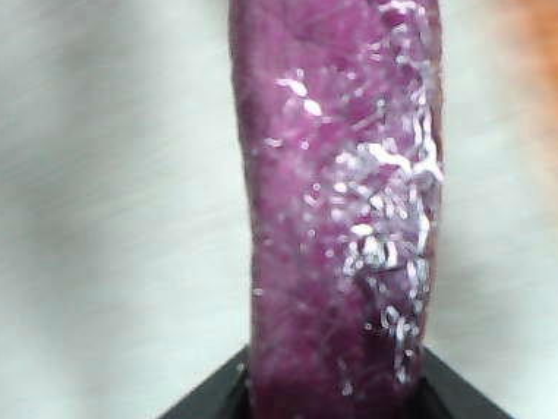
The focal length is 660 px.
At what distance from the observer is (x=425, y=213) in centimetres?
9.2

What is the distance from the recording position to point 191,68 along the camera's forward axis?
1.004 feet

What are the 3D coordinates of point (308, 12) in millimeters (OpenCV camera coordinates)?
(4, -26, 88)

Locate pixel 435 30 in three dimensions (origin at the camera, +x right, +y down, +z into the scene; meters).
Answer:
(0.022, -0.025, 0.092)

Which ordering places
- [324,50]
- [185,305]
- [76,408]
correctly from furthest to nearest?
[185,305], [76,408], [324,50]

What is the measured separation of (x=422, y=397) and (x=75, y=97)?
0.219 m

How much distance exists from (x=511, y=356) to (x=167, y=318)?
0.171 m

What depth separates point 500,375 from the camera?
31.9 cm

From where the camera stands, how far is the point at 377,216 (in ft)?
0.296

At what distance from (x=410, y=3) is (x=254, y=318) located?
0.162 feet

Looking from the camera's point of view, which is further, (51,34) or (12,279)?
(51,34)

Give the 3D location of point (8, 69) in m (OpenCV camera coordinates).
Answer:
(-0.106, -0.055, 0.276)

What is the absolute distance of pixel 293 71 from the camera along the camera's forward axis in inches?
3.48

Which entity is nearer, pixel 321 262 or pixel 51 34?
pixel 321 262

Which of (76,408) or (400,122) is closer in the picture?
(400,122)

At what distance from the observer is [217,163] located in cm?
29.7

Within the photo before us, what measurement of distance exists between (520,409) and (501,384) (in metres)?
0.016

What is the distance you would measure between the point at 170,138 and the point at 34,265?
0.077m

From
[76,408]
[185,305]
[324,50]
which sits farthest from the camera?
[185,305]

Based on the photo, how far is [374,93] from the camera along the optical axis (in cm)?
8.9

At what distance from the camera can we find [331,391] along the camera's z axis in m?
0.094

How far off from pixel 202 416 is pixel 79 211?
7.32 inches

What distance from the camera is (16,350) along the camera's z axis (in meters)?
0.249
